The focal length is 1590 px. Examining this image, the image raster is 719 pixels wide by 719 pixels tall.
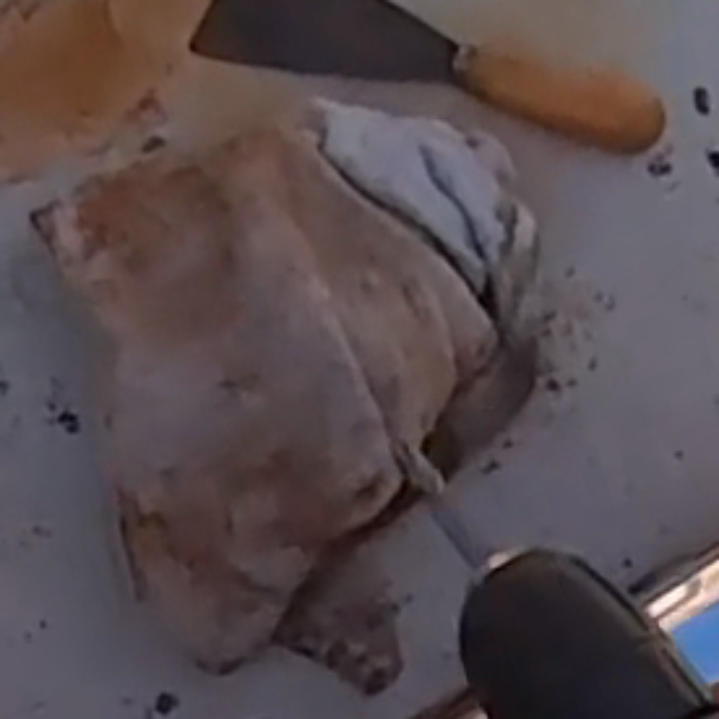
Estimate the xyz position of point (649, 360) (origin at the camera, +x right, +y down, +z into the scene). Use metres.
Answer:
(0.111, 0.000, 0.605)

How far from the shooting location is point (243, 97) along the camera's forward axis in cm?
64.7

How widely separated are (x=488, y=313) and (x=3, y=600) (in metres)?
0.21

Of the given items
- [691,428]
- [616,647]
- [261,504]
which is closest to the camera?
[616,647]

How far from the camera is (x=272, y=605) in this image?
0.54m

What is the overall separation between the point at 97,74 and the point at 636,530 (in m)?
0.28

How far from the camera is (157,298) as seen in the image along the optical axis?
0.57 m

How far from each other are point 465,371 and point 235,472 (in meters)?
0.10

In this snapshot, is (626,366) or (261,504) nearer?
(261,504)

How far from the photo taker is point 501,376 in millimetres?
598

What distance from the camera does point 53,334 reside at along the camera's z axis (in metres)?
0.62

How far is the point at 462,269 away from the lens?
58.8cm

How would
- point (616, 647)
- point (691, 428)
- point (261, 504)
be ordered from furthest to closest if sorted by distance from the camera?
point (691, 428) → point (261, 504) → point (616, 647)

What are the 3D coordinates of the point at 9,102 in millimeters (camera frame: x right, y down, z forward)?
(-144, -105, 649)

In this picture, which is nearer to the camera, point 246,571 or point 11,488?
point 246,571

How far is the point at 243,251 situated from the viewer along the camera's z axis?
0.57 metres

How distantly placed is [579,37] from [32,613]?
1.024ft

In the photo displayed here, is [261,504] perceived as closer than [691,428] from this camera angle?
Yes

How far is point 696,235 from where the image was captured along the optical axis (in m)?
0.62

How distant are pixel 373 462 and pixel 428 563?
2.32 inches

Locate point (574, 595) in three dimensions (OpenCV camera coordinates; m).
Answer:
(0.041, 0.044, 0.302)

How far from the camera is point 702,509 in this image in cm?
58.3

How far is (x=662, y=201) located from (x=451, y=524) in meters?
0.16
